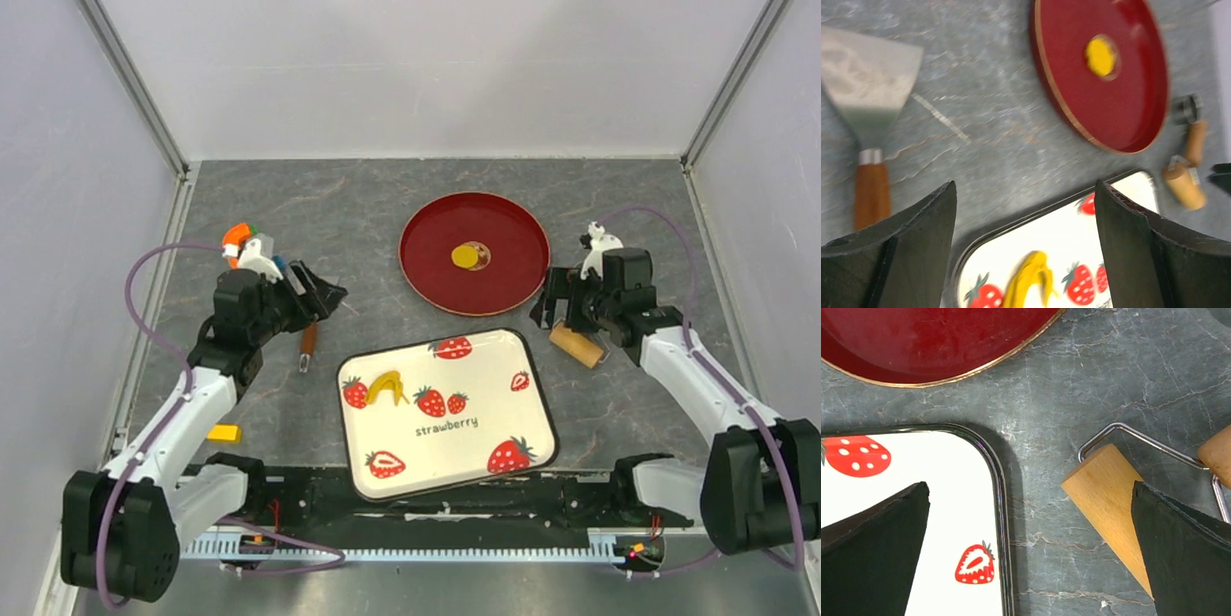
- Gripper needs to go left or right to reach the strawberry tray at (951, 497)?
[1] left
[2] right
- 1
- left or right of the gripper, the wooden roller at (1107, 500)?
[1] right
[2] left
- 1
- Looking down the gripper's axis, how far ahead of the tips is the strawberry tray at (951, 497)?
[1] 2.5 cm
[2] 3.7 cm
[3] 5.4 cm
- 3
- If the hand keeps moving straight where it points, how far until the fingertips are level with the wooden roller at (1107, 500)?
- 1.6 cm.
